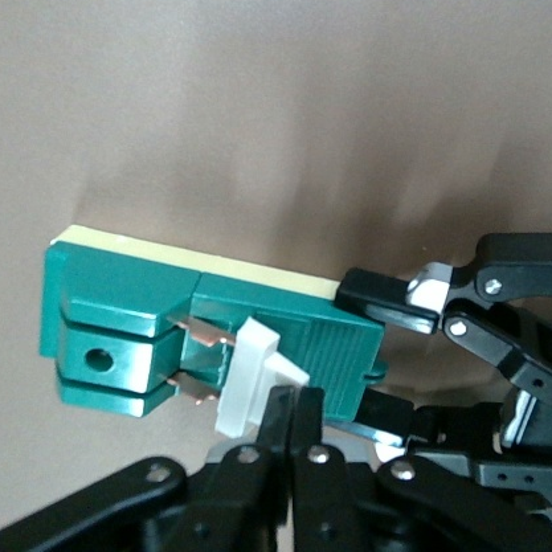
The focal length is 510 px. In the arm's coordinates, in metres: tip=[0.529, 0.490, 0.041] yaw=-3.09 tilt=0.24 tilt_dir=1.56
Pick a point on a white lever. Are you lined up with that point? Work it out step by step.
White lever: at (253, 375)
Where the gripper would land: (302, 339)
Offset right in the image ≈ -0.013 m
Offset up in the image ≈ 0.016 m (as if seen from straight overhead; perspective puts the point's pixel below the landing spot)
Image right, in the arm's axes = (cos(yaw), sin(yaw)) = (cos(-3.09), sin(-3.09)) = (-0.999, -0.052)
Image up, in the arm's axes = (-sin(yaw), cos(yaw)) = (0.052, -0.999)
Move = offset right × image right + offset up × image up = -0.013 × (-0.999, -0.052) + 0.016 × (0.052, -0.999) = (0.014, -0.015) m
Target = tip + move = (0.529, 0.490) + (0.014, -0.015) = (0.543, 0.475) m
Length of the move = √(0.014² + (-0.015)²) = 0.021 m
Lined up (within 0.02 m)? 0.021 ≥ 0.02, so no
